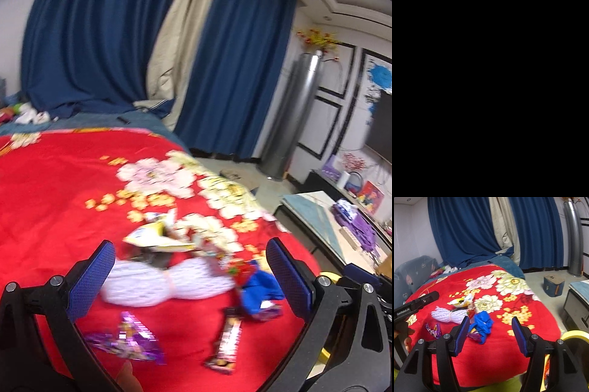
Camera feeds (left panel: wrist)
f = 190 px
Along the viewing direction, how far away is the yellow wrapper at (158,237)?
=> 21.1cm
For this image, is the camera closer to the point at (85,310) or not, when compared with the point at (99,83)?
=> yes
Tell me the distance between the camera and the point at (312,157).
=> 210.2cm
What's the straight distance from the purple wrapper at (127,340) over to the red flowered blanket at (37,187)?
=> 29.3cm
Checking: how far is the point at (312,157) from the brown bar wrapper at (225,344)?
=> 256.7cm
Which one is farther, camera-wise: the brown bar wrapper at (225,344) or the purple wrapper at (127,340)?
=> the brown bar wrapper
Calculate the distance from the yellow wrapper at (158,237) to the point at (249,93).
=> 211.3cm
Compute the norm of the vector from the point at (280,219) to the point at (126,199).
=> 82.5cm
